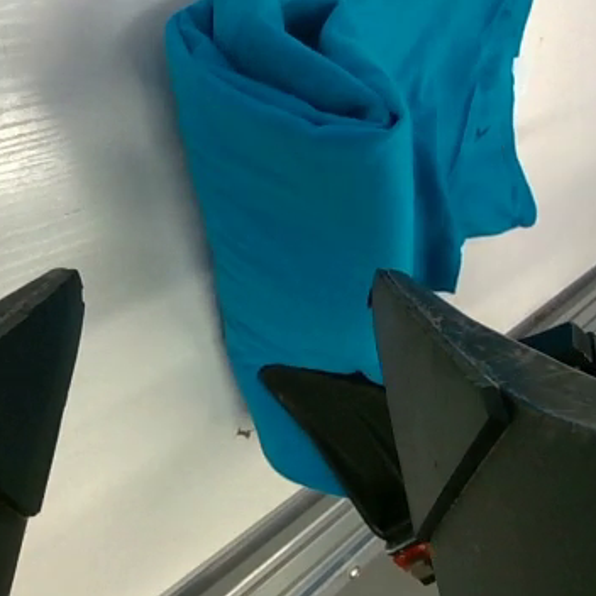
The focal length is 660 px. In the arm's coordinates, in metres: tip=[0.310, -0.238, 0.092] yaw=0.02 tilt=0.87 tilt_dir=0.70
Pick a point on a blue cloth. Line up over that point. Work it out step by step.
Blue cloth: at (298, 132)
Going straight down, the gripper lands at: (53, 188)
Error right in the image ≈ 0.056 m
Error up in the image ≈ 0.017 m
Image right, in the arm's axes = (cos(yaw), sin(yaw)) = (cos(0.02), sin(0.02)) = (1.000, 0.020)
Image up, in the arm's axes = (-sin(yaw), cos(yaw)) = (-0.020, 1.000)
Move = error right × image right + error up × image up = 0.056 × (1.000, 0.020) + 0.017 × (-0.020, 1.000) = (0.056, 0.018) m
Goal = tip + move = (0.310, -0.238) + (0.056, 0.018) = (0.366, -0.220) m
Length of the move = √(0.056² + 0.018²) = 0.059 m
Lined up to begin with (within 0.02 m)? 0.059 ≥ 0.02, so no
